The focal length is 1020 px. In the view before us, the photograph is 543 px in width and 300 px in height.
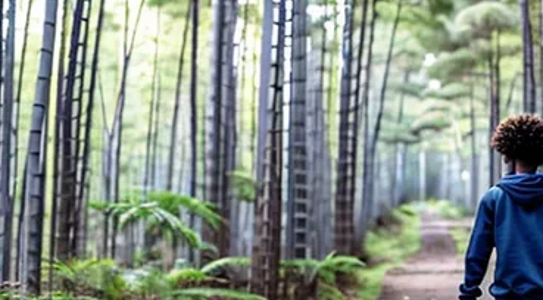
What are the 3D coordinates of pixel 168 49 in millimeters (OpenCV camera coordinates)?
(-2305, -2252, 23125)

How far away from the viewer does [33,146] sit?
7097mm

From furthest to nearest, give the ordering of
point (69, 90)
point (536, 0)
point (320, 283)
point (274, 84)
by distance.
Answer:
point (536, 0)
point (320, 283)
point (274, 84)
point (69, 90)

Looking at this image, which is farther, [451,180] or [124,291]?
[451,180]

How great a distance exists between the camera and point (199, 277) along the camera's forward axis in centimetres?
886

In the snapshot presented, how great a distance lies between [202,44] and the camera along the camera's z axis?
849 inches

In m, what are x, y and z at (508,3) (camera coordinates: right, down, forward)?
(4.40, -2.71, 19.07)

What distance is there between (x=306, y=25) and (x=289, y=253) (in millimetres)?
3018

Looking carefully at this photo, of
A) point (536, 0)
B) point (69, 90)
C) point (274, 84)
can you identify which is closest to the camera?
point (69, 90)

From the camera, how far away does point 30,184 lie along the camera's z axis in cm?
726

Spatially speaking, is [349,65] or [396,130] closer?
[349,65]

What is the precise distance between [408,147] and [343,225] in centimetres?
2562

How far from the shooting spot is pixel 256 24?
16.9m

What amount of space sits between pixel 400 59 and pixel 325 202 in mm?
13113

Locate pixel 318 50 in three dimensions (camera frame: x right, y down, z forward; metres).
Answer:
(0.90, -1.88, 19.53)

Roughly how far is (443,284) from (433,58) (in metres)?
11.4

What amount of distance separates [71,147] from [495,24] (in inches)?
528

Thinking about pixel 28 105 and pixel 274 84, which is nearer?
pixel 274 84

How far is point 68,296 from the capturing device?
21.8 feet

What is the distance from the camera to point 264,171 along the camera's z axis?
10.4m

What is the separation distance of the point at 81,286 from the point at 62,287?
163 mm

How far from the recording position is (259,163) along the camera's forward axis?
10715 millimetres

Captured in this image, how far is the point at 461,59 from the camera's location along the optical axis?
72.2 ft
